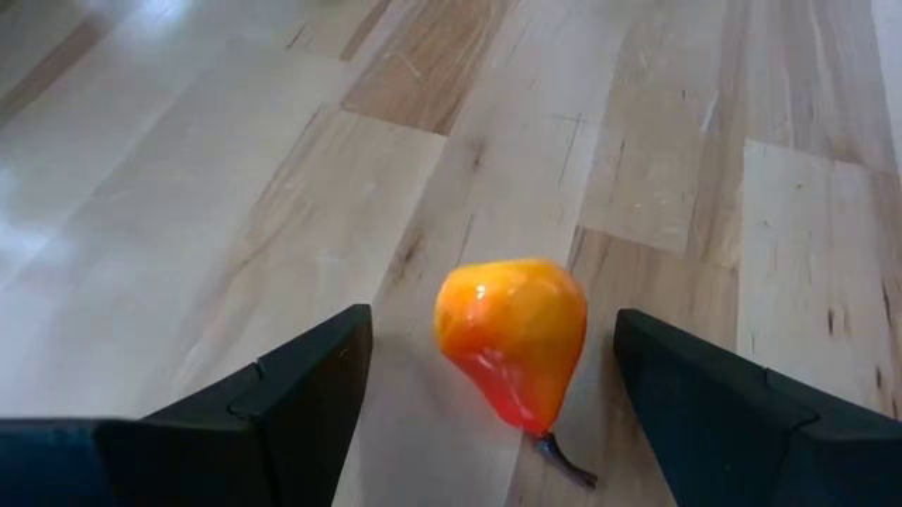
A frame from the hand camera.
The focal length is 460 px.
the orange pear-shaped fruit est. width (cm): 3.0
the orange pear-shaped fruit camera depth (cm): 8.6
